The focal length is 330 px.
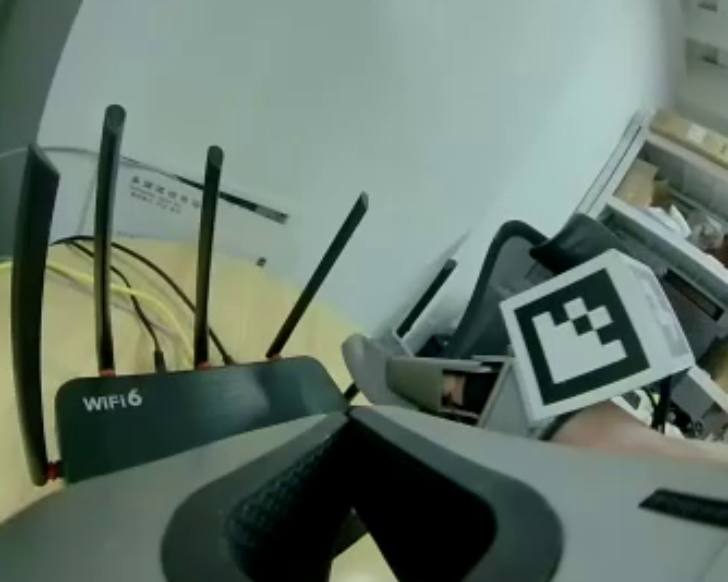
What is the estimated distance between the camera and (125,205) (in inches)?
15.92

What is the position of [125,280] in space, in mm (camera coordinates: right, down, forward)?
(-262, -5, 315)

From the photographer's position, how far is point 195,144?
40.8 cm

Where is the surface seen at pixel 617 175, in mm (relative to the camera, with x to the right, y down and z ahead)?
(1438, -603, 1517)

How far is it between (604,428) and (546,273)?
2.512 feet

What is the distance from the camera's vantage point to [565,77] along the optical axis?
26.53 inches

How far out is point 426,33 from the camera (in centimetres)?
45.0

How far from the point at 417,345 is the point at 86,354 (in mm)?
1394

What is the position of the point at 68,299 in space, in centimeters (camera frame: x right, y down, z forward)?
(-29.0, 1.8, 26.1)

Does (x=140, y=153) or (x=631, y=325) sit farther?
(x=140, y=153)

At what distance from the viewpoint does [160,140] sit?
380 millimetres

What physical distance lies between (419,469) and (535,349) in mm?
105

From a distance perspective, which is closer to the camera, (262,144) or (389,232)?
(262,144)

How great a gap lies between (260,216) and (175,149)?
16.7cm

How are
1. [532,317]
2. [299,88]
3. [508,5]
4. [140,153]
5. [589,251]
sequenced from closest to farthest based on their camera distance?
[532,317] < [140,153] < [299,88] < [508,5] < [589,251]

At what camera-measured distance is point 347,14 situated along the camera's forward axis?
379 mm

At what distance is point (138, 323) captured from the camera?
303 mm

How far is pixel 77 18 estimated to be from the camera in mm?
228

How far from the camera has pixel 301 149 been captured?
0.49 meters

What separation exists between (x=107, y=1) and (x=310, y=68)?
0.951ft

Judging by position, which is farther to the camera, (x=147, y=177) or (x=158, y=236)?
(x=158, y=236)

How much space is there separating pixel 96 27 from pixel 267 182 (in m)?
0.33

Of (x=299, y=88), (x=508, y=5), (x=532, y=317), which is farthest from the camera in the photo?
(x=508, y=5)
